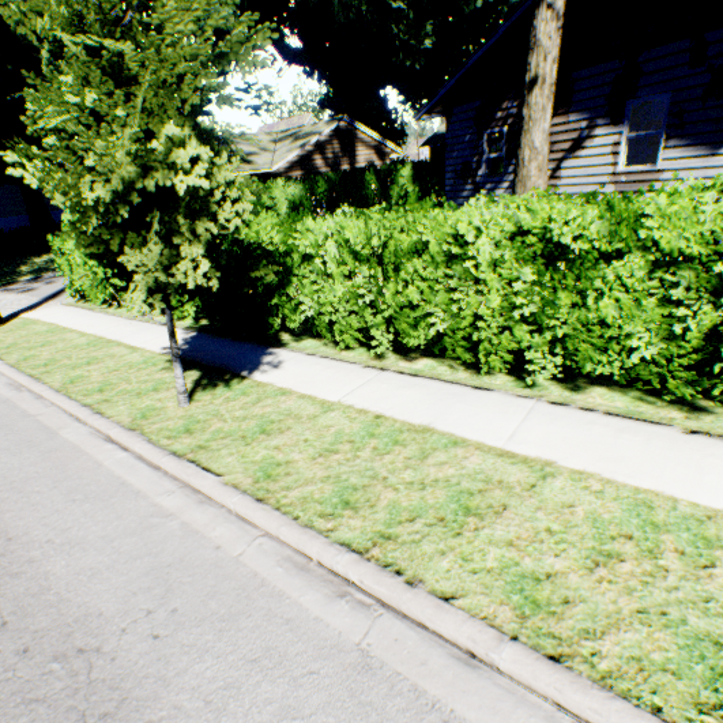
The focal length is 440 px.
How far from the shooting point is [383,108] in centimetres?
3571

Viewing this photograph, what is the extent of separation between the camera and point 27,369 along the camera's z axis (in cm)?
847

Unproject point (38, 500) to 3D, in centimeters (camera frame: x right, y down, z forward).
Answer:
(-364, 157, 459)

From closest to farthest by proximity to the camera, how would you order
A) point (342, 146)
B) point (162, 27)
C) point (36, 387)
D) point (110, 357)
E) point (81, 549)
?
point (81, 549) → point (162, 27) → point (36, 387) → point (110, 357) → point (342, 146)

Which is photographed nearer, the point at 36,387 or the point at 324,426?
the point at 324,426

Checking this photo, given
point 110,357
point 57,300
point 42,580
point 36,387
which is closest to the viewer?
point 42,580

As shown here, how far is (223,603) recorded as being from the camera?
3.18 meters

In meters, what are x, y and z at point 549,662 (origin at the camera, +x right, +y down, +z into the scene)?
(1.10, 1.78, 2.53)

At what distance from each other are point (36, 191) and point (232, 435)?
165 ft

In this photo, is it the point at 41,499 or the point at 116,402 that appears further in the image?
the point at 116,402

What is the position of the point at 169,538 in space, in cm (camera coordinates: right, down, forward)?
(-181, 167, 388)

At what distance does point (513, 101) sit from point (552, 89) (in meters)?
5.31

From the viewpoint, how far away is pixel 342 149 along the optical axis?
2689 cm

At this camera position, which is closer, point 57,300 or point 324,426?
point 324,426

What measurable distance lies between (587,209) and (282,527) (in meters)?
4.83

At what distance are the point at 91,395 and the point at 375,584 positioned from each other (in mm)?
6023

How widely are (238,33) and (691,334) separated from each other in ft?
17.5

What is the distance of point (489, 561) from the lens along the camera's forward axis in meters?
3.23

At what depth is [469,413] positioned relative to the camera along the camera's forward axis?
5258mm

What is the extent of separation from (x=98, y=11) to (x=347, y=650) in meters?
5.52

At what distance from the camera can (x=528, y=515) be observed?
364 centimetres

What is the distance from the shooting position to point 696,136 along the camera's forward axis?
10.5m

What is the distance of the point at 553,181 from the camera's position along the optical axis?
13903mm
